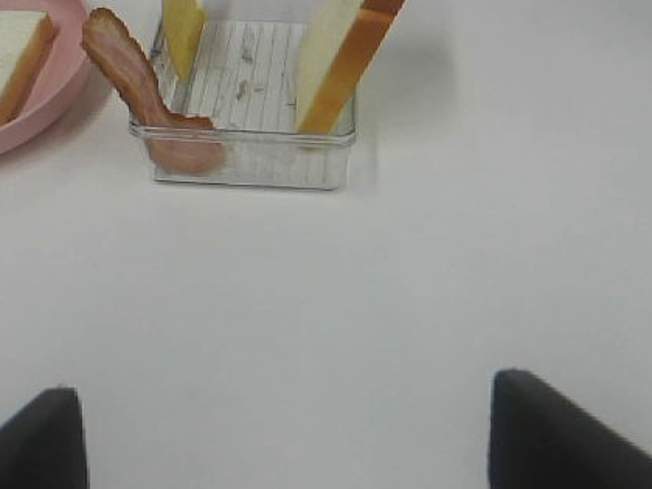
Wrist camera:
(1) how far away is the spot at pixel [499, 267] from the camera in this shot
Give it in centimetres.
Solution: 44.7
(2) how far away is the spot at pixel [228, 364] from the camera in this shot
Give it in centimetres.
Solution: 40.1
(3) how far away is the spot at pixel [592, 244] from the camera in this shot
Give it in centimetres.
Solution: 46.0
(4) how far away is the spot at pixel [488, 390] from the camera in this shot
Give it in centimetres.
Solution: 39.8
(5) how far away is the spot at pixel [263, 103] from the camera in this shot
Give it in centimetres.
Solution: 52.8
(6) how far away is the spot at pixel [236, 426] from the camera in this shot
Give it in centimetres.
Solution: 37.9
